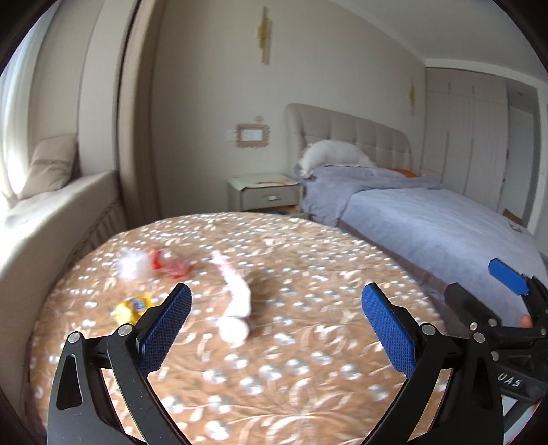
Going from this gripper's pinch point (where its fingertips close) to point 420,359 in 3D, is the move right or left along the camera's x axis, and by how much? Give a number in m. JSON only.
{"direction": "right", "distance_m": 0.049}

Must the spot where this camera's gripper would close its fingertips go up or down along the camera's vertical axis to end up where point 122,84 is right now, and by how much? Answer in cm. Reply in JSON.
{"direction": "up", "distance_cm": 76.6}

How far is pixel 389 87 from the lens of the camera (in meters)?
1.905

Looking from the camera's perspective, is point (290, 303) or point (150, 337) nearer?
point (150, 337)

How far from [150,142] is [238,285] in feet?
4.745

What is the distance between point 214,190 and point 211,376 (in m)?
1.558

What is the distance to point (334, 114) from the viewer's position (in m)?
1.711

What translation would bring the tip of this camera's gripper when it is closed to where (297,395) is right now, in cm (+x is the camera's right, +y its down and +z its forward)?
(2.5, 15.1, 5.1)

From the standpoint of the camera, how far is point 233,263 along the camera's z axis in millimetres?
416

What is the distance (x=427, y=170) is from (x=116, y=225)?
3.901 meters

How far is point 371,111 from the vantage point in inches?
76.15

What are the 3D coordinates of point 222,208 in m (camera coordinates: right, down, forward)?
(-0.433, -0.175, 1.714)

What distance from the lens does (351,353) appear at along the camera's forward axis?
0.767 feet

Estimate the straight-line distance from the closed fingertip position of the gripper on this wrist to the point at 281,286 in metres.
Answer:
0.237

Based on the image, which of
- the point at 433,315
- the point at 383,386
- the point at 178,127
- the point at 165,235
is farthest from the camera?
the point at 178,127

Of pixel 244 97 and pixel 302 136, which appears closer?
pixel 244 97

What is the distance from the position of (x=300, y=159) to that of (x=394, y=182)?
76.9 cm

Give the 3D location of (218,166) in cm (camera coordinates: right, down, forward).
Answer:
(-43.9, -49.3, 155.9)

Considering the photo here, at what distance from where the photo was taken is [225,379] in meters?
0.195

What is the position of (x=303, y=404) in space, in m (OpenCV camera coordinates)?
(0.031, 0.192, 0.170)

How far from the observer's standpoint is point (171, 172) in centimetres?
140.6

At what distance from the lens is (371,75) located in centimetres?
174.0

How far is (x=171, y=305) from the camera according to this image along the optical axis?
85 mm

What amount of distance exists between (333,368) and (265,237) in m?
0.361

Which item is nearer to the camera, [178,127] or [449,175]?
[178,127]

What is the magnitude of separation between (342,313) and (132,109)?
117.5cm

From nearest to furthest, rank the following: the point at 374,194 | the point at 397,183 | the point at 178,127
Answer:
the point at 374,194 → the point at 178,127 → the point at 397,183
